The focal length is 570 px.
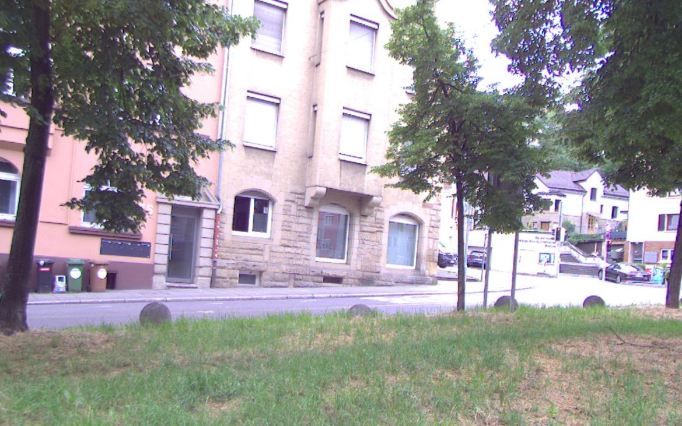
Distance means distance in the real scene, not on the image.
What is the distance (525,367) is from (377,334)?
220 centimetres

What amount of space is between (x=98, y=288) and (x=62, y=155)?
386cm

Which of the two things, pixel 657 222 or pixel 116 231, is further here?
pixel 657 222

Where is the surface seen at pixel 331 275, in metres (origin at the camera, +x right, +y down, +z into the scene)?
(-0.39, 2.29, 21.81)

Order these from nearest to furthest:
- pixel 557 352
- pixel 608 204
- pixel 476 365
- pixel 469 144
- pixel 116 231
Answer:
pixel 476 365 < pixel 116 231 < pixel 557 352 < pixel 469 144 < pixel 608 204

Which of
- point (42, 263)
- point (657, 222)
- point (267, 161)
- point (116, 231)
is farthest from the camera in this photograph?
point (657, 222)

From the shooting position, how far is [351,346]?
663 centimetres

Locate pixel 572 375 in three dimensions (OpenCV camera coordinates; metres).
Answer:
(2.40, 1.63, 6.12)

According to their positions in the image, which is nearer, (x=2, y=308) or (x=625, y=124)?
(x=2, y=308)

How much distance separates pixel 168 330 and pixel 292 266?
12.8 m

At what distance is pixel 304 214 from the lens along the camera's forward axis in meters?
20.9

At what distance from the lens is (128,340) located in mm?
6766

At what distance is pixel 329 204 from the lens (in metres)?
21.9

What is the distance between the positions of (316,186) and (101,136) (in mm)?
14560

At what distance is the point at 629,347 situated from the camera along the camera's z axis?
7701 millimetres

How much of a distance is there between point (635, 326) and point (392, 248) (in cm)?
1496

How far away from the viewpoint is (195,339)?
701 cm

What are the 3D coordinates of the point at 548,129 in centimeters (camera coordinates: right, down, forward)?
(322, -123, 943)

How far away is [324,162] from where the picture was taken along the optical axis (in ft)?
67.2

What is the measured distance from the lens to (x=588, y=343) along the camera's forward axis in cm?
776

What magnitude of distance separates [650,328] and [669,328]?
1.41ft

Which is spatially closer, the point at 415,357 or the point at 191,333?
the point at 415,357

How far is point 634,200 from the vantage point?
57.8m
